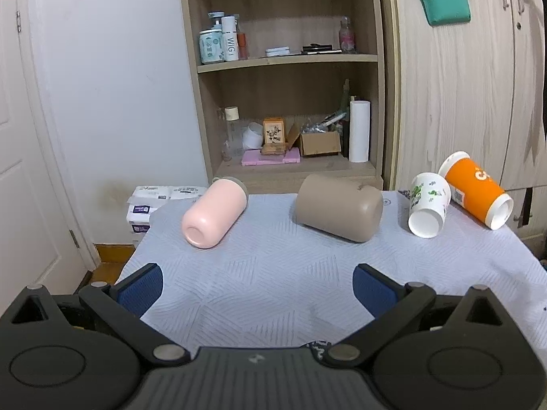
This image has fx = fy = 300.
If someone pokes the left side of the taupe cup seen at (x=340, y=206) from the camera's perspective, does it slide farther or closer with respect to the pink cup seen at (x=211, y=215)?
Farther
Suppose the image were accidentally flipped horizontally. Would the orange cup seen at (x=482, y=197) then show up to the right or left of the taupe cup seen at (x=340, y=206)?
Left
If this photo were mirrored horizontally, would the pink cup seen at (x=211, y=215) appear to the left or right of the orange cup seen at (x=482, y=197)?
Right
